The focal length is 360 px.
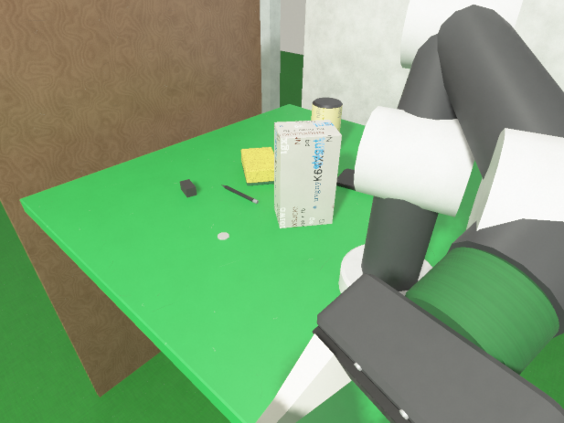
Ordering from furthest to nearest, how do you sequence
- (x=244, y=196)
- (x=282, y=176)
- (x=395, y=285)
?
1. (x=244, y=196)
2. (x=282, y=176)
3. (x=395, y=285)

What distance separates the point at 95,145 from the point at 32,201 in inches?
9.90

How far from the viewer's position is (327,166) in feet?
1.83

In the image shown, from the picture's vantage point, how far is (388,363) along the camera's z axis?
19.3 centimetres

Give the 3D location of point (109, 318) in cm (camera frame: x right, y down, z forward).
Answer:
(-52.6, 32.5, 111.0)

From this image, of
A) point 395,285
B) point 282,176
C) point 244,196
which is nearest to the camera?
point 395,285

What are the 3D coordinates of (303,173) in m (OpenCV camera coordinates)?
(0.033, -0.059, 0.558)

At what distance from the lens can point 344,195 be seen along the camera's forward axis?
2.294 feet

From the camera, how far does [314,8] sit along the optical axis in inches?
41.31

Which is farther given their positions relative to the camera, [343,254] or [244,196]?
[244,196]

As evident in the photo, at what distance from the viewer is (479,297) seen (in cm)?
18.7

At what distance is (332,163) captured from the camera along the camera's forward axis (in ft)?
1.83

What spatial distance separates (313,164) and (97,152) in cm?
60.4

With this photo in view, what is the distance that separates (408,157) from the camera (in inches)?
13.61

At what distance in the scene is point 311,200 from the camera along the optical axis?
0.59 meters

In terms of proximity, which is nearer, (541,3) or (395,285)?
(395,285)

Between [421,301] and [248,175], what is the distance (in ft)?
1.77

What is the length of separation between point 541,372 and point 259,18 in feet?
5.06

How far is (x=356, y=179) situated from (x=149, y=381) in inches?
47.06

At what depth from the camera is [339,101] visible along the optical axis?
788mm

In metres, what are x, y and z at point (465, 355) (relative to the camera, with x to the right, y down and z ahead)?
(0.091, 0.071, 0.179)

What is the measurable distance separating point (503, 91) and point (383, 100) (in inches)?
31.21

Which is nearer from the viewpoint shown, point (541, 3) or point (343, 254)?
point (343, 254)
